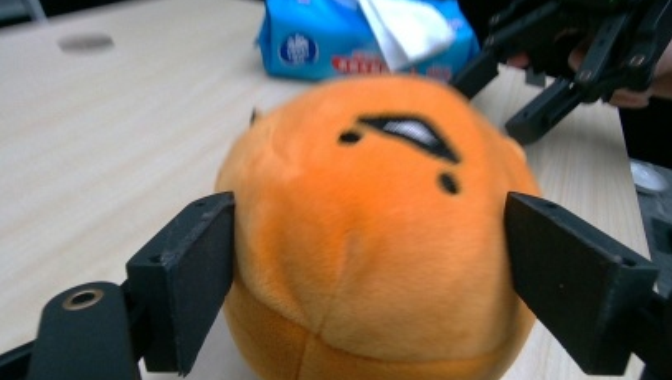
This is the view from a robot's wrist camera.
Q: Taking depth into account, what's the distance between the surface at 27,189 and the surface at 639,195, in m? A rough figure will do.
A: About 1.70 metres.
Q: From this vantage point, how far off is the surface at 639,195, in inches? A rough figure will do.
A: About 51 inches.
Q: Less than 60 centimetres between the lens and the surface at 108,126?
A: Yep.
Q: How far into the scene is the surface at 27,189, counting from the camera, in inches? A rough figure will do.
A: About 8 inches.
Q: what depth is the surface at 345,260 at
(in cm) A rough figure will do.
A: About 8 centimetres.
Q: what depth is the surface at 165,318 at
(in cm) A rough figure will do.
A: About 6 centimetres.
